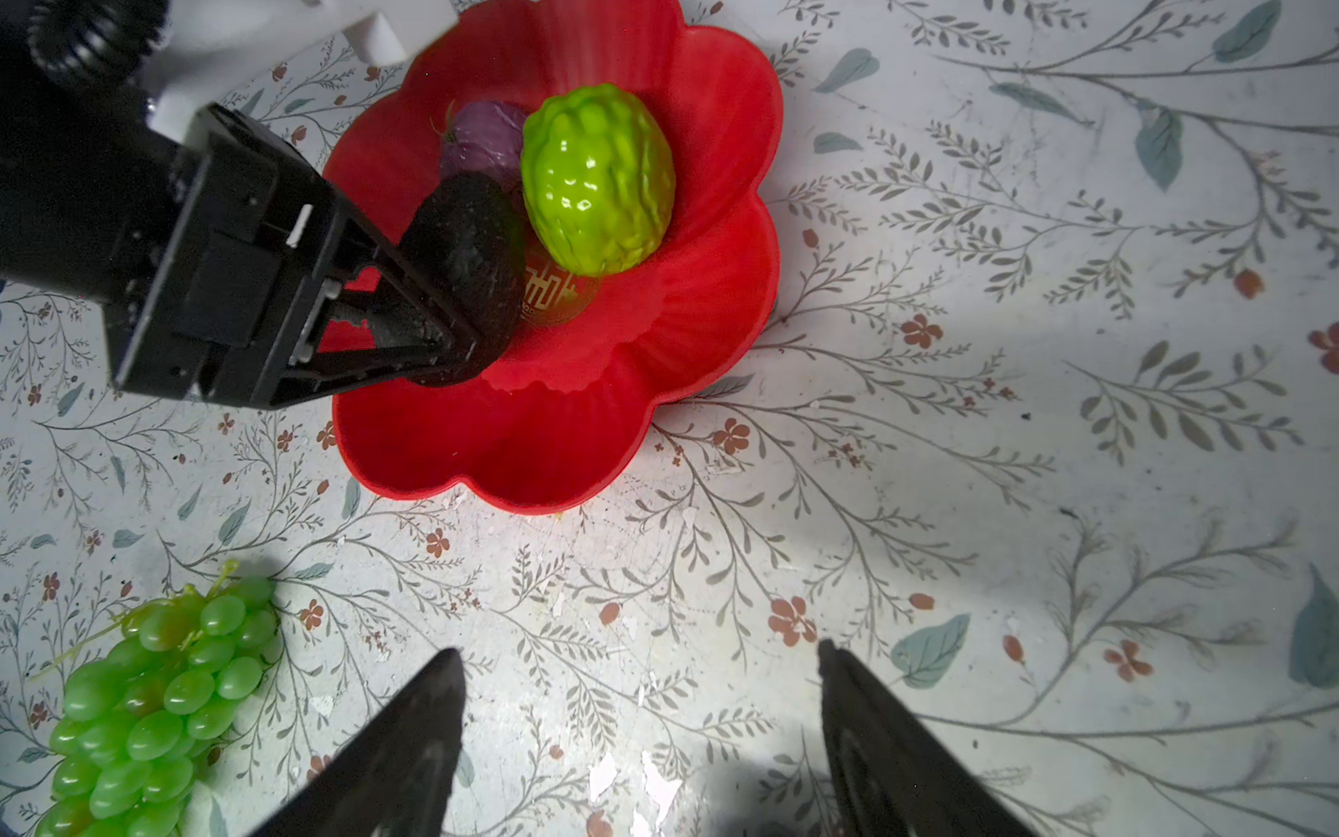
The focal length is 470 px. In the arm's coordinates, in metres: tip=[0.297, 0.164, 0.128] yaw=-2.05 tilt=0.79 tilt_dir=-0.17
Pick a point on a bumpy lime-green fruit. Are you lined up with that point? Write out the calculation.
Bumpy lime-green fruit: at (597, 161)
Going straight down, the gripper lands at: (719, 608)
Offset right in the image ≈ -0.030 m
Offset up in the image ≈ 0.160 m
Image right, in the arm's axes = (cos(yaw), sin(yaw)) = (cos(-2.05), sin(-2.05)) = (-0.461, -0.887)
Image up, in the arm's axes = (-sin(yaw), cos(yaw)) = (0.887, -0.461)
Move = offset right * image right + offset up * image up = -0.030 * (-0.461, -0.887) + 0.160 * (0.887, -0.461) = (0.156, -0.047) m
New position = tip + move = (0.297, 0.164) + (0.156, -0.047) = (0.453, 0.117) m
Length of the move = sqrt(0.156^2 + (-0.047)^2) = 0.163 m
Lined up (within 0.02 m)? 0.163 >= 0.02, so no
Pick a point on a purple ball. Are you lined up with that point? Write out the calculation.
Purple ball: at (481, 144)
Going straight down, the gripper lands at: (719, 608)
Offset right in the image ≈ -0.097 m
Offset up in the image ≈ 0.199 m
Image right, in the arm's axes = (cos(yaw), sin(yaw)) = (cos(-2.05), sin(-2.05)) = (-0.461, -0.887)
Image up, in the arm's axes = (-sin(yaw), cos(yaw)) = (0.887, -0.461)
Move = offset right * image right + offset up * image up = -0.097 * (-0.461, -0.887) + 0.199 * (0.887, -0.461) = (0.221, -0.006) m
New position = tip + move = (0.297, 0.164) + (0.221, -0.006) = (0.518, 0.158) m
Length of the move = sqrt(0.221^2 + (-0.006)^2) = 0.221 m
Lined up (within 0.02 m)? 0.221 >= 0.02, so no
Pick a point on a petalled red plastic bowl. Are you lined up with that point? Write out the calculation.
Petalled red plastic bowl: at (537, 431)
Going straight down, the gripper lands at: (719, 608)
Offset right in the image ≈ -0.082 m
Offset up in the image ≈ 0.076 m
Image right, in the arm's axes = (cos(yaw), sin(yaw)) = (cos(-2.05), sin(-2.05)) = (-0.461, -0.887)
Image up, in the arm's axes = (-sin(yaw), cos(yaw)) = (0.887, -0.461)
Move = offset right * image right + offset up * image up = -0.082 * (-0.461, -0.887) + 0.076 * (0.887, -0.461) = (0.105, 0.038) m
New position = tip + move = (0.297, 0.164) + (0.105, 0.038) = (0.402, 0.202) m
Length of the move = sqrt(0.105^2 + 0.038^2) = 0.112 m
Lined up (within 0.02 m)? 0.112 >= 0.02, so no
